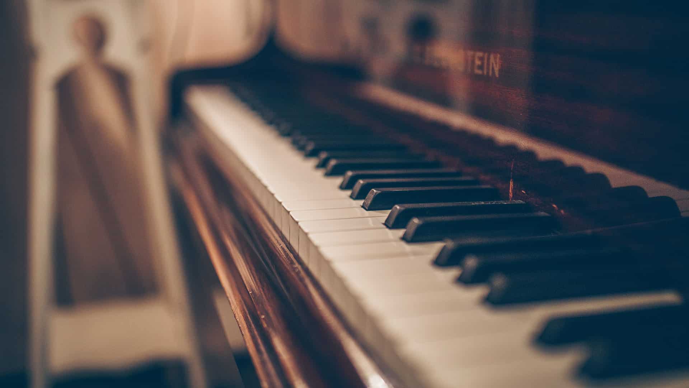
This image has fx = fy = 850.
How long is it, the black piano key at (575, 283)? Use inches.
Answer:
3.2 inches
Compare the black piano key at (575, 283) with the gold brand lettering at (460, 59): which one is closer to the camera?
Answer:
The black piano key
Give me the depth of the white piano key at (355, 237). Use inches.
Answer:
17.8 inches
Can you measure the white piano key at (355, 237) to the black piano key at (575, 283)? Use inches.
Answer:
4.8 inches
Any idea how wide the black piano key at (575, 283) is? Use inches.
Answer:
0.5 inches
